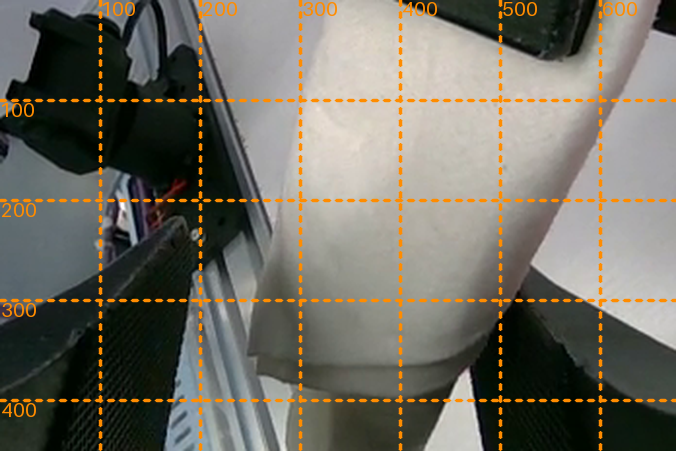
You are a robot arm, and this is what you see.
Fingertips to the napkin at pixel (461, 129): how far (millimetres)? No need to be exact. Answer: 64 millimeters
